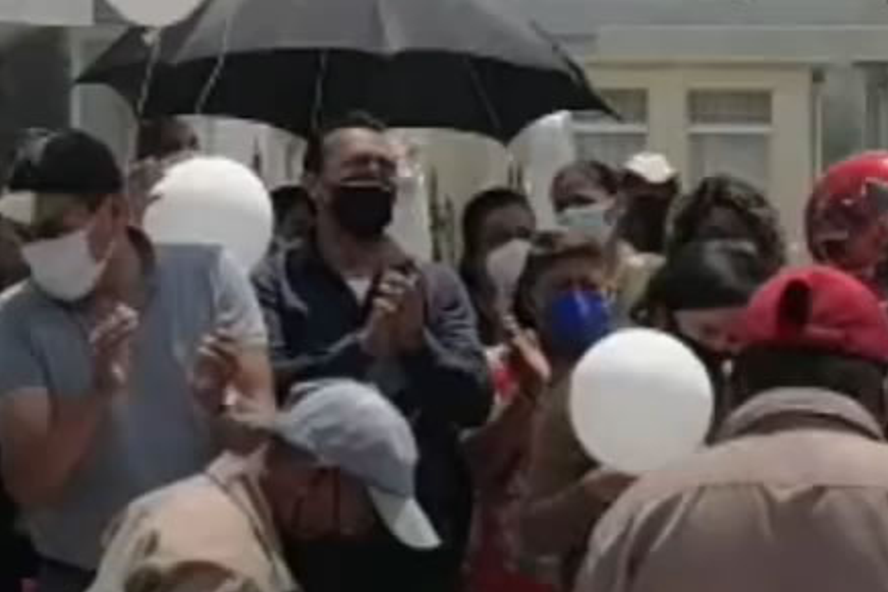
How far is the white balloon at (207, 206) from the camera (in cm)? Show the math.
Edge pixels: (149, 191), (273, 233)
True size ~ 27.5 cm
Apparent size = sqrt((273 - 149)**2 + (233 - 191)**2) = 131 px
Focal length ~ 3620 px
Distance from the camera = focal length * true size / apparent size = 3620 * 27.5 / 131 = 759.9 cm
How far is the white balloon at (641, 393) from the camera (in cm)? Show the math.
Edge pixels: (637, 326), (637, 477)
True size ~ 25.9 cm
Apparent size = 477 - 326 = 151 px
Distance from the camera = focal length * true size / apparent size = 3620 * 25.9 / 151 = 620.9 cm
